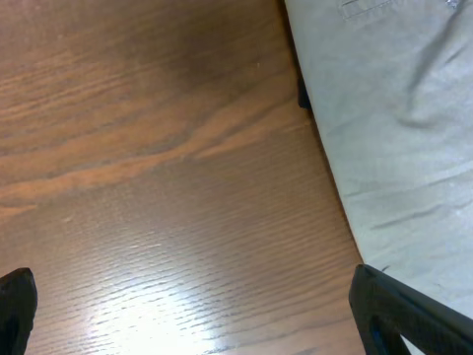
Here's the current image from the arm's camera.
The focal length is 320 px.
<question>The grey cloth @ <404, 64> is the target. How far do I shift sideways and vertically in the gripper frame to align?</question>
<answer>right: 15.2 centimeters / up: 5.0 centimeters</answer>
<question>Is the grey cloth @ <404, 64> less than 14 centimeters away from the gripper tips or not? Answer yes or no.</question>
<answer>no</answer>
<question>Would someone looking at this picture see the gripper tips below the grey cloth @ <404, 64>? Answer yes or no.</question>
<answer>yes</answer>
